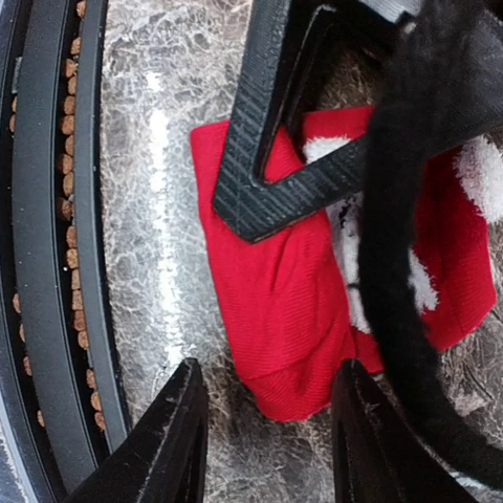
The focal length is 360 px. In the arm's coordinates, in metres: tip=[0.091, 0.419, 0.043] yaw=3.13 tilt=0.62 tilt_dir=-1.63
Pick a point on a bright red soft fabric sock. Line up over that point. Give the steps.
Bright red soft fabric sock: pixel (279, 285)
Spot straight below the gripper: (271, 373)
Offset right in the picture ≈ 0.002 m
Offset up in the picture ≈ 0.022 m
Picture right, in the arm's axes = (cos(yaw), sin(yaw)) = (cos(3.13), sin(3.13)) = (-1.000, 0.012)
Picture up, in the arm's axes = (-sin(yaw), cos(yaw)) = (-0.012, -1.000)
Move = offset right × picture right + offset up × picture up = 0.002 × (-1.000, 0.012) + 0.022 × (-0.012, -1.000) = (-0.002, -0.022) m
Target = tip + move = (0.091, 0.419) + (-0.002, -0.022) = (0.089, 0.397) m
Length of the move = √((-0.002)² + (-0.022)²) = 0.022 m
Lined up before the move (within 0.02 m)? 0.022 ≥ 0.02, so no
